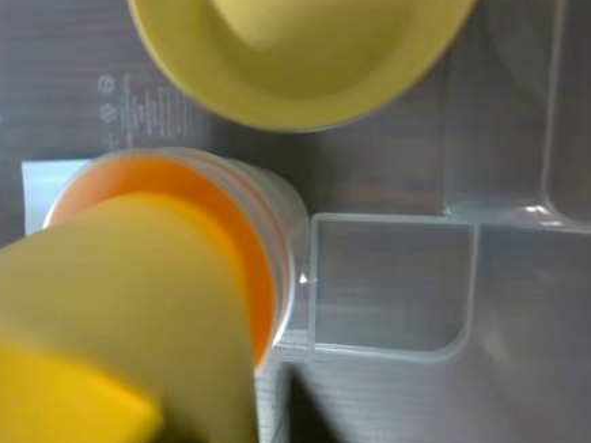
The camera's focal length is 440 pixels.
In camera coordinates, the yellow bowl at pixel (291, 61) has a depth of 19.0 cm.
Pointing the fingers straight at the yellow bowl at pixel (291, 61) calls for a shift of 1.9 cm right and 6.1 cm up.
